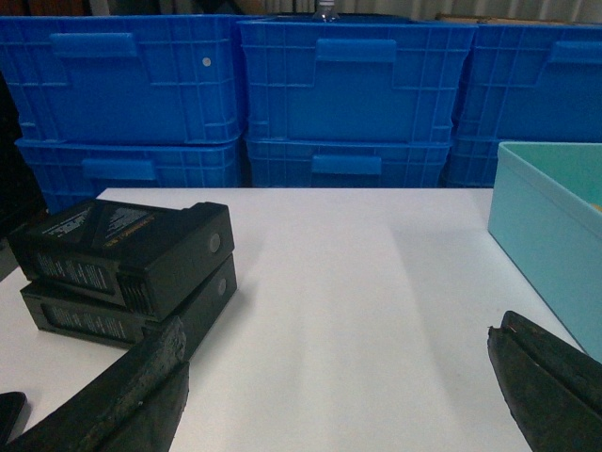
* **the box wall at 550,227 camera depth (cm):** 32.0
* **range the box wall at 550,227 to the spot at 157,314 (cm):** 31.6
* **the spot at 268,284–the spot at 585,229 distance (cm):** 25.9
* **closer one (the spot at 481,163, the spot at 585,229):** spot at 585,229
